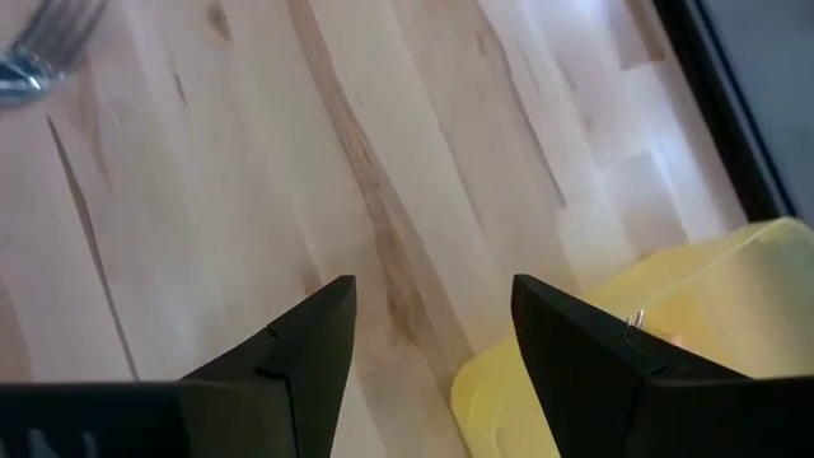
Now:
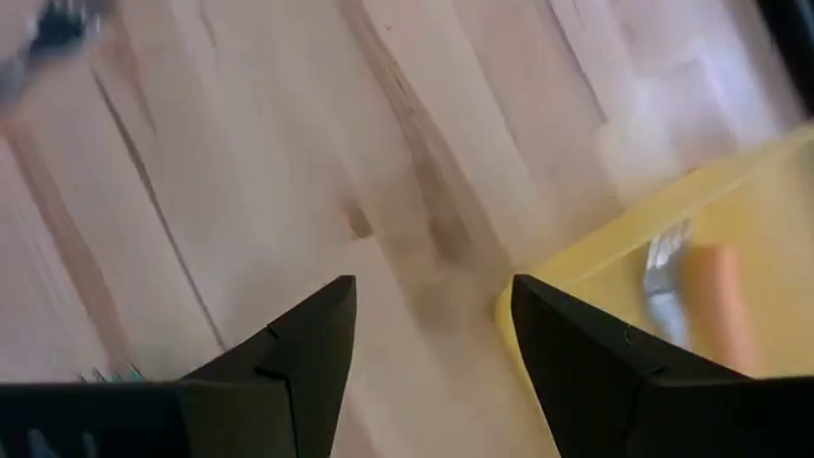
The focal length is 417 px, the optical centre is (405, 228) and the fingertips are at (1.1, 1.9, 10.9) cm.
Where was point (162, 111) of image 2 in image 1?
[118, 163]
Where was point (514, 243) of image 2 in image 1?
[472, 326]
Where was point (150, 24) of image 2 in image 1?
[122, 81]
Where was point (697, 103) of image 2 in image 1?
[649, 194]
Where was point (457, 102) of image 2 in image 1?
[422, 177]
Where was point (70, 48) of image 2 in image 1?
[28, 88]
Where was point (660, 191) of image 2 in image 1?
[616, 276]
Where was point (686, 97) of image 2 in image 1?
[639, 187]
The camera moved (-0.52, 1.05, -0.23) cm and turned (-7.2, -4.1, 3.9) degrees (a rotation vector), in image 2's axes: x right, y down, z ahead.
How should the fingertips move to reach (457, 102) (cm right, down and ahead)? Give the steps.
Same point in image 1: (422, 177)
Lens distortion: small
Corrected for the turn = (422, 177) rotated by (7.2, 4.1, -3.9) degrees = (447, 120)
Parallax in y = 120 − 102 = 18 px
Pixels from centre = 120 − 228 = -108 px
Depth = (focal length × move down − pixels from centre × move ahead) ÷ parallax = (417 × 1.05 − (-108) × (-0.23)) ÷ 18 = (437.85 − 24.84) ÷ 18 = 413.01 ÷ 18 = 22.9 cm
Right of the camera = (x − centre x) × depth ÷ focal length = (457 − 405) × 22.9 ÷ 417 = 2.9 cm
Down from the camera = (y − centre y) × depth ÷ focal length = (102 − 228) × 22.9 ÷ 417 = -6.9 cm
Offset = (right, down, depth) − fingertips = (2.9, -6.9, 22.9) − (1.1, 1.9, 10.9) = (1.8, -8.8, 12.0) cm
Between the fingers? no
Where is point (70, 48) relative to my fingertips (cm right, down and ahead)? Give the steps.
Same point in image 1: (28, 88)
Lens distortion: small
Corrected for the turn = (28, 88) rotated by (7.2, 4.1, -3.9) degrees = (54, 63)
Parallax in x = 54 − 70 = -16 px
Pixels from centre = 54 − 405 = -351 px
Depth = (focal length × move right − pixels from centre × move ahead) ÷ parallax = (417 × (-0.52) − (-351) × (-0.23)) ÷ (-16) = (-216.84 − 80.73) ÷ (-16) = -297.57 ÷ (-16) = 18.6 cm
Right of the camera ≈ -15.2 cm
Down from the camera ≈ -8.1 cm
Offset = (right, down, depth) − fingertips = (-15.2, -8.1, 18.6) − (1.1, 1.9, 10.9) = (-16.3, -10.0, 7.7) cm
Between the fingers? no
